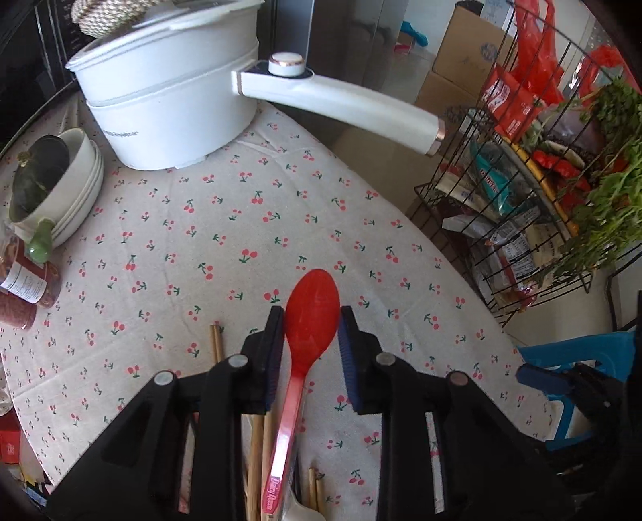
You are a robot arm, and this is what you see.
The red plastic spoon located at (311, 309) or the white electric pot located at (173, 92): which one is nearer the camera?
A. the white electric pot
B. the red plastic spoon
B

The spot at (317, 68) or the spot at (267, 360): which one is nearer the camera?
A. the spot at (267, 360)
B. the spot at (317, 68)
A

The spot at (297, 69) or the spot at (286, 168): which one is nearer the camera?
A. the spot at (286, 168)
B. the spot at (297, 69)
B

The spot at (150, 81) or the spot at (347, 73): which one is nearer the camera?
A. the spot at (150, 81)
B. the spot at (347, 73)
A

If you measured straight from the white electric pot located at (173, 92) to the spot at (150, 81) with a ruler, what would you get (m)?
0.027 m.

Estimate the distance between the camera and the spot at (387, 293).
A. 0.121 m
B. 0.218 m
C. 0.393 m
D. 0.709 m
B

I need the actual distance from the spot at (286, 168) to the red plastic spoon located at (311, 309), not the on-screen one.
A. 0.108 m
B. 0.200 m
B

